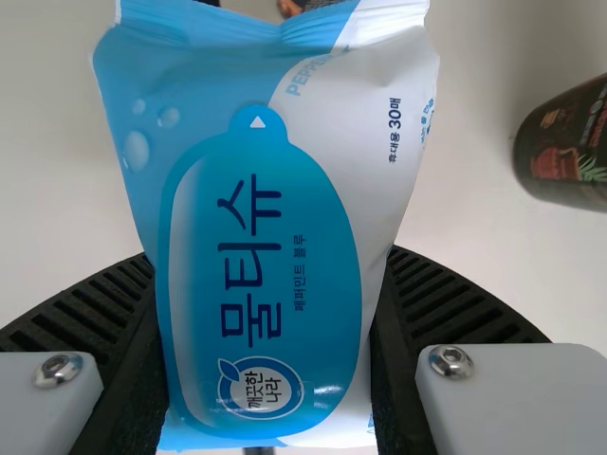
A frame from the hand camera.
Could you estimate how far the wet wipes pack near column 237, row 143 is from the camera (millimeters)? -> 74 millimeters
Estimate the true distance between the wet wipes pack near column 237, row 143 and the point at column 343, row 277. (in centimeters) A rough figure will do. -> 4 centimeters
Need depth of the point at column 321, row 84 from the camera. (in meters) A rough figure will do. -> 0.08 meters
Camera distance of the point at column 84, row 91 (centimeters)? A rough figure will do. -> 19 centimeters
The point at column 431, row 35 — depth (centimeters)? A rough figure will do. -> 21 centimeters
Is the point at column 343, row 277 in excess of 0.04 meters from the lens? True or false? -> true
